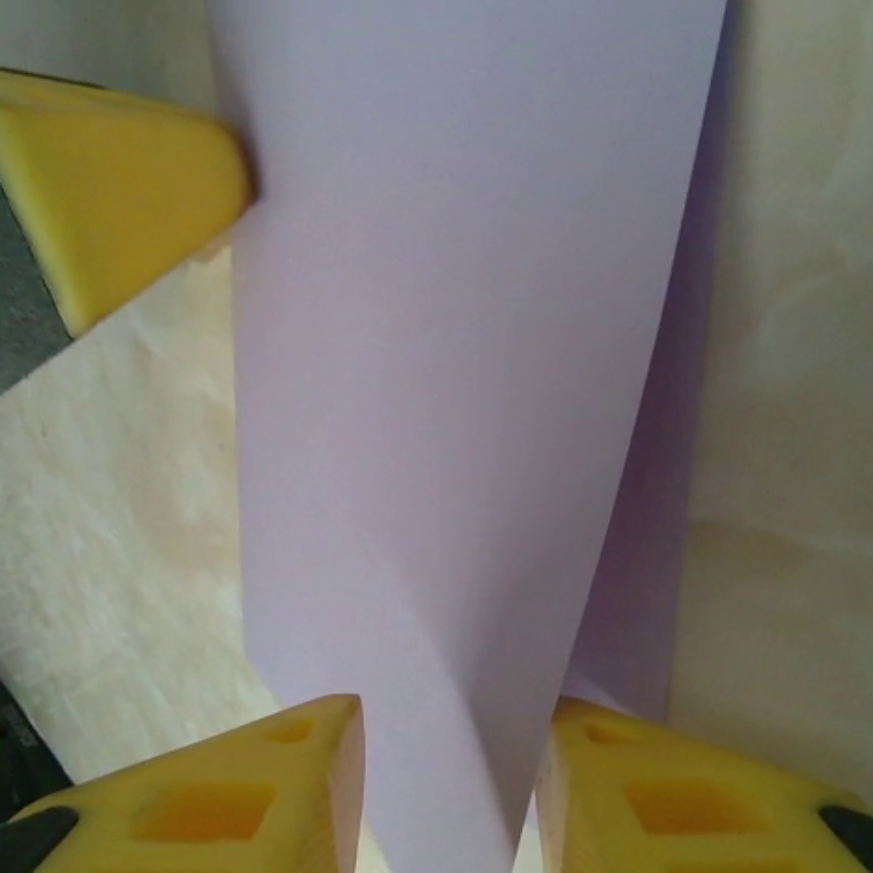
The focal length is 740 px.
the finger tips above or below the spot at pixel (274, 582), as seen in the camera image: below
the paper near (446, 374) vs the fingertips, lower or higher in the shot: higher
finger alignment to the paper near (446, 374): left: 0.000 metres; up: 0.036 metres
